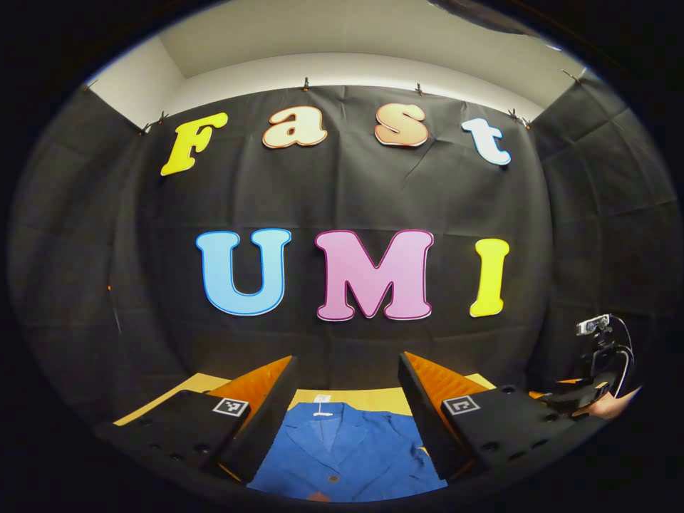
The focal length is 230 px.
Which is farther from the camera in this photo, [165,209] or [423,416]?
[165,209]

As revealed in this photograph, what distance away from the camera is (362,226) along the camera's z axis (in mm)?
653

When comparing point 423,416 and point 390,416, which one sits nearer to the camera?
point 423,416

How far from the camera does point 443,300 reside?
2.112 ft

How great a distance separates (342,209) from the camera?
65.4 centimetres

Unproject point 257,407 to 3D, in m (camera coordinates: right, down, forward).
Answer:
(-0.038, 0.074, 0.073)

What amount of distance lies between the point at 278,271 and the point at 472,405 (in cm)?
65.7

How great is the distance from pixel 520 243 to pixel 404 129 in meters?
0.59

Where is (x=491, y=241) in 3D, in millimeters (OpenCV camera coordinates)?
(484, -58, 621)

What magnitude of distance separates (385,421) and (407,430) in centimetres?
8.4

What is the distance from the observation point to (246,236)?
67.5 cm

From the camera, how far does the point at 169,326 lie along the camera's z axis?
71.9 cm

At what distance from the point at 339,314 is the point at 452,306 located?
35.6 centimetres

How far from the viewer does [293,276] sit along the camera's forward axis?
26.41 inches

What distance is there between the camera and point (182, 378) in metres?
0.71

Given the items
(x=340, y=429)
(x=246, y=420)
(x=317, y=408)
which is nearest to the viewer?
(x=246, y=420)

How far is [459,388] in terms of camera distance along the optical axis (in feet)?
0.27
